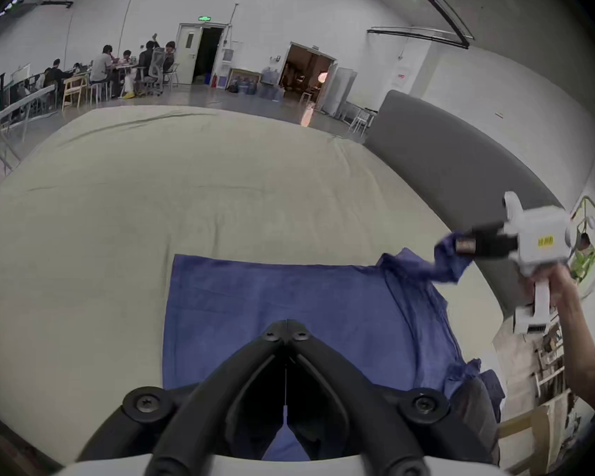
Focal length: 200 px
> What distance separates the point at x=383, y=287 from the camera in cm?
38.9
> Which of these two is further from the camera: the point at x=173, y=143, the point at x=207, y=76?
point at x=207, y=76
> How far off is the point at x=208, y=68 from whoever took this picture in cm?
451.4
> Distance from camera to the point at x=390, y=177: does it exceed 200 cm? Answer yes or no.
No
